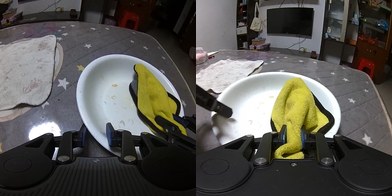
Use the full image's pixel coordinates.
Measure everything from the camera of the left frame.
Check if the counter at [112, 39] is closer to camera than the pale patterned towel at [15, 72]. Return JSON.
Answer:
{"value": false}
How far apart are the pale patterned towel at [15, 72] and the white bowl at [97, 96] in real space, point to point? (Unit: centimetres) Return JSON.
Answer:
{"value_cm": 21.8}
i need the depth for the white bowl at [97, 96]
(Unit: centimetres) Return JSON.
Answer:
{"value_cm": 20.7}
